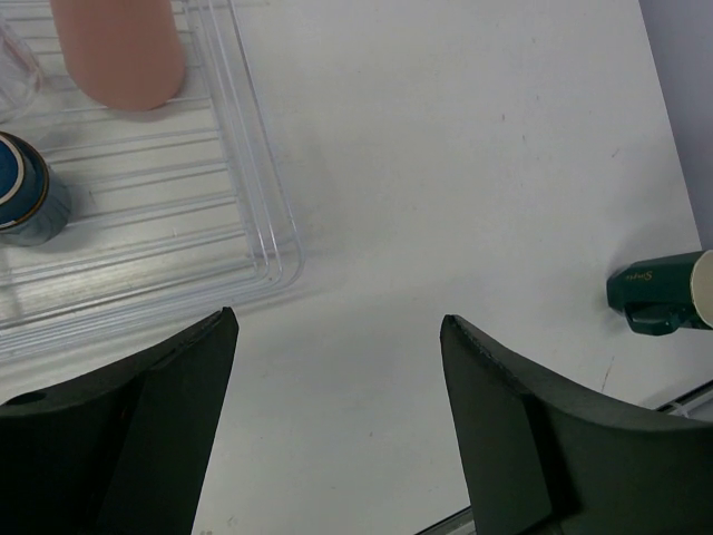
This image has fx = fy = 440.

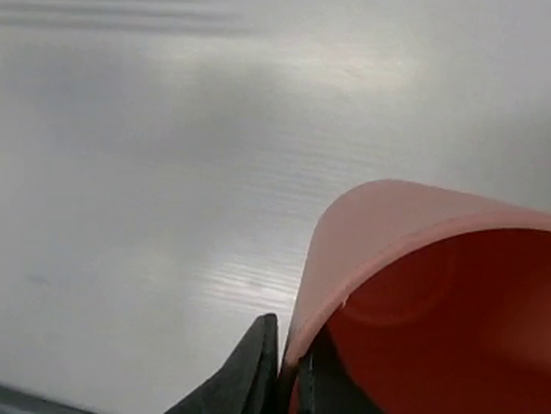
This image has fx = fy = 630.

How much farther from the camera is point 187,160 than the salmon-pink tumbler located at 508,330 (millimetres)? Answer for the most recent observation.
204 mm
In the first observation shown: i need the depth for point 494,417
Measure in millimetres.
94 mm
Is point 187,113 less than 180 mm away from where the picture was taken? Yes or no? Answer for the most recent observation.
no
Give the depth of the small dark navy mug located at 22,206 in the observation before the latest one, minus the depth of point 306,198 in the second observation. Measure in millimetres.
-100 mm
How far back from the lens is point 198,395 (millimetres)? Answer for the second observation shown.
94 mm
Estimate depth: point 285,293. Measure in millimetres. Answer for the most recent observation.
370 mm
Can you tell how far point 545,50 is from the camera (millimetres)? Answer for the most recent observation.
313 mm
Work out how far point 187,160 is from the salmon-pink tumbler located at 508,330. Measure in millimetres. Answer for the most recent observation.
247 mm
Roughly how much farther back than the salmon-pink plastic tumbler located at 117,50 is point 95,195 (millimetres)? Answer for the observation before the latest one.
74 mm
